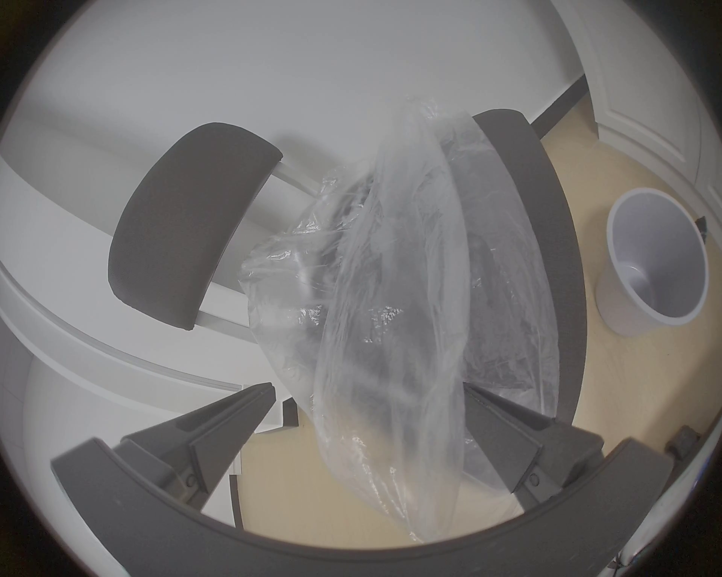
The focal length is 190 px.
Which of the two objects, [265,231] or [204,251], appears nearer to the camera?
[204,251]

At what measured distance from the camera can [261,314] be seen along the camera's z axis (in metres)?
0.176

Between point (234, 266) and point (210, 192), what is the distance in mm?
180

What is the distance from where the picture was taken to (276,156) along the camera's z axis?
338 millimetres

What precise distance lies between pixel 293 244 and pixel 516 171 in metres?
0.255

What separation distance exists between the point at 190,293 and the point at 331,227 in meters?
0.240

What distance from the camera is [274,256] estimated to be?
8.84 inches

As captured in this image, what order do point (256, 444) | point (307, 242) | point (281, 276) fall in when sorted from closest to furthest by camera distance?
point (281, 276), point (307, 242), point (256, 444)

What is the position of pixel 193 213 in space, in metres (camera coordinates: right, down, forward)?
(-0.272, -0.124, 0.242)

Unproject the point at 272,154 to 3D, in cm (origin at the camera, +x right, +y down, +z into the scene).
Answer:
(-18.2, -27.7, 32.9)

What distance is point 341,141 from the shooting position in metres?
0.438

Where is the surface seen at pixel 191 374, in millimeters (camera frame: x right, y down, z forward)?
(-696, 353, 601)

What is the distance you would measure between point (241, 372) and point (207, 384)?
22.8cm

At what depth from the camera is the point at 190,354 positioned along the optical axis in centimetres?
50.0

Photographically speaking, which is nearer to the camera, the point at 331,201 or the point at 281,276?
the point at 281,276

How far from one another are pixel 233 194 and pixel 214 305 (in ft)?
0.724

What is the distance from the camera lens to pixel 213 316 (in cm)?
27.8

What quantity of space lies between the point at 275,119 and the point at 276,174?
0.560ft

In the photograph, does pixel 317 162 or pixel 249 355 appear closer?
pixel 317 162

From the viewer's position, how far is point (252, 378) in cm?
71.0

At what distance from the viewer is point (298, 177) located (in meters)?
0.383

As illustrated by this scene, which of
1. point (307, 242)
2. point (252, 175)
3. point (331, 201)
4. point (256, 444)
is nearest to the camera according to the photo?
point (307, 242)

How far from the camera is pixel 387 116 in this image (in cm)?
40.9
